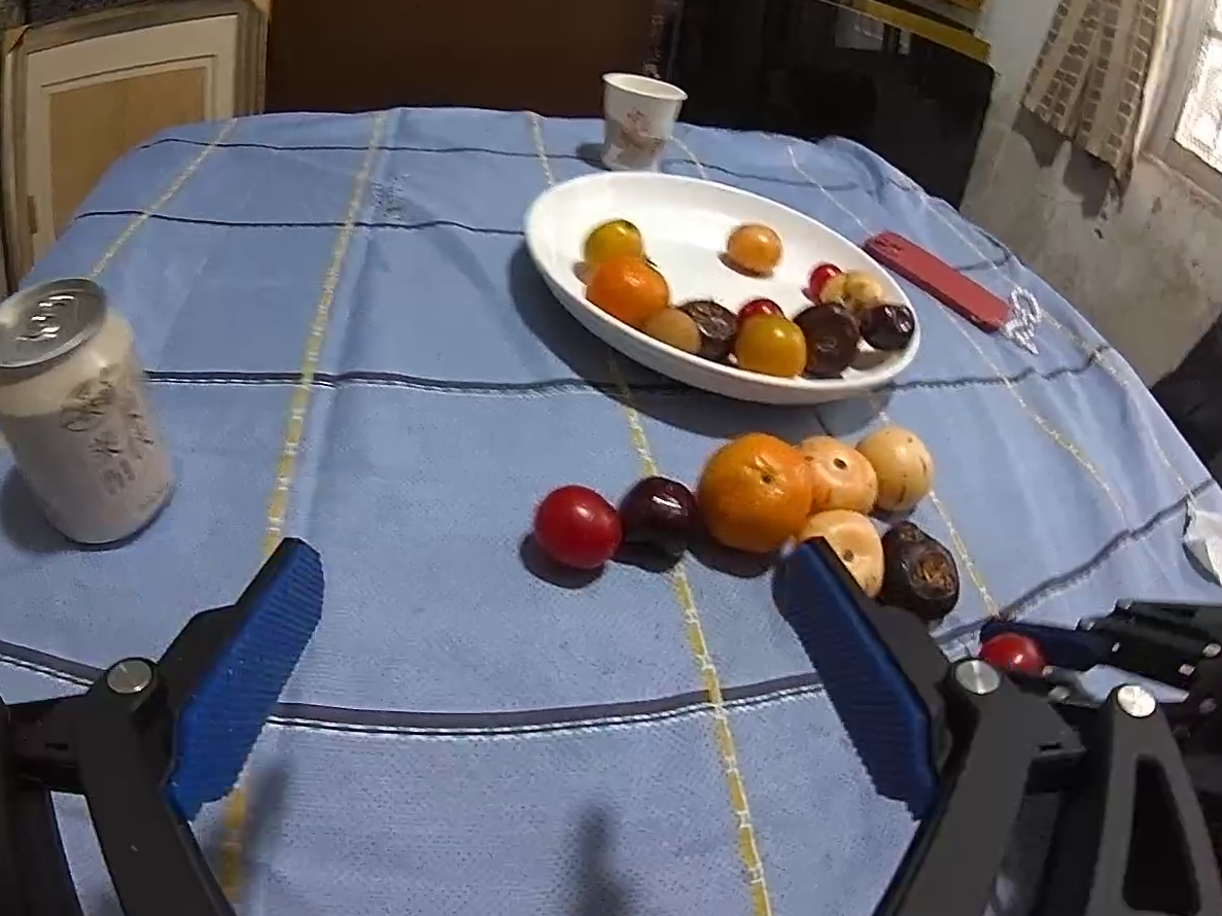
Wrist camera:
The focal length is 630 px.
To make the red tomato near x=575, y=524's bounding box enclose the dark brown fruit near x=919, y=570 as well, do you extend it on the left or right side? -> right
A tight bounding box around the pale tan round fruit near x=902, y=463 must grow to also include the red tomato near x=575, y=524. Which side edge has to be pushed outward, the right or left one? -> left
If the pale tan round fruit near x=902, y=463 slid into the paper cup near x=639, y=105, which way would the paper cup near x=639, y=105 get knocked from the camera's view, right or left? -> left
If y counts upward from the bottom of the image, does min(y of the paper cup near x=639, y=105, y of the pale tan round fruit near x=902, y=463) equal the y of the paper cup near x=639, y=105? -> no
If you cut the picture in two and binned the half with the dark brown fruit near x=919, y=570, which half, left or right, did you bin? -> right
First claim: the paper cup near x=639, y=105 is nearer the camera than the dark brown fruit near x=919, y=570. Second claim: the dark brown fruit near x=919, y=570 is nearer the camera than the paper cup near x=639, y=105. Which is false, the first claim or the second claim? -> the first claim
